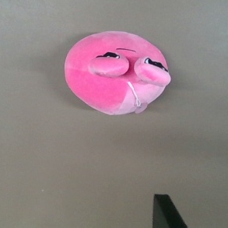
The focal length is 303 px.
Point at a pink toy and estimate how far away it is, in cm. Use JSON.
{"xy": [117, 72], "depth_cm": 44.3}
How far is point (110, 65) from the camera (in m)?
0.441
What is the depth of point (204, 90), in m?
0.617
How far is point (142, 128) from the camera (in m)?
0.637
